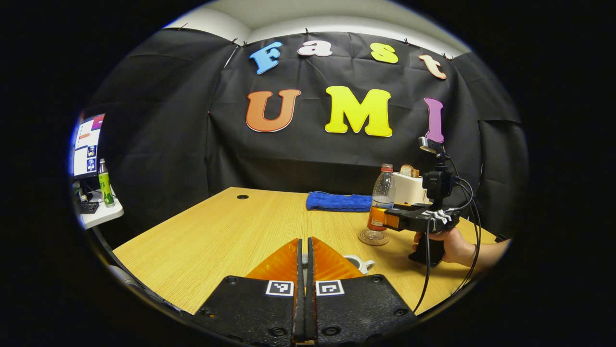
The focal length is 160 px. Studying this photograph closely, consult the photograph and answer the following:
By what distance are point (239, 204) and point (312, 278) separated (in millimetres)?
526

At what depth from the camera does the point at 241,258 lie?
244 millimetres

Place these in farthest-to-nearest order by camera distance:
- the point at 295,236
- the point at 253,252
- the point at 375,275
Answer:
1. the point at 295,236
2. the point at 253,252
3. the point at 375,275

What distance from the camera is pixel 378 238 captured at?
1.103ft

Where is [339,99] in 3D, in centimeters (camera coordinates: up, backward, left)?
(43.7, -66.2, -15.7)

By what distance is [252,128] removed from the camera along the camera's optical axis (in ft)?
2.43

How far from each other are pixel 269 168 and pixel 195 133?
0.50 m

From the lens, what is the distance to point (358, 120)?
2.154ft

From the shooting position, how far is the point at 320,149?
2.297ft

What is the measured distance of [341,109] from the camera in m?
0.67

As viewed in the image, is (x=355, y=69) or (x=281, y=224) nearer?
(x=281, y=224)

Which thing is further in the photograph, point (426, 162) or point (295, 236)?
point (426, 162)

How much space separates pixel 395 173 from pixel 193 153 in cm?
103.6

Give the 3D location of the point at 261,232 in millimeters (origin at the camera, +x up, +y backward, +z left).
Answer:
(-160, -361, 118)

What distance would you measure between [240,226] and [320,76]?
870 mm

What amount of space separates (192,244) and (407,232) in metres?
0.57

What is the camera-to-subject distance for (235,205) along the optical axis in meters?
0.52

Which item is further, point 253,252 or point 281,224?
point 281,224

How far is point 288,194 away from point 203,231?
445mm

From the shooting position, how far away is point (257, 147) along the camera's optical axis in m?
0.74

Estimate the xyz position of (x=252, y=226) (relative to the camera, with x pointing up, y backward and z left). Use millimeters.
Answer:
(-154, -383, 151)

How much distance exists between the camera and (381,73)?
23.36 inches

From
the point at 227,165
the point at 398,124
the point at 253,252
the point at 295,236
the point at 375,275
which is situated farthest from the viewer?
the point at 227,165
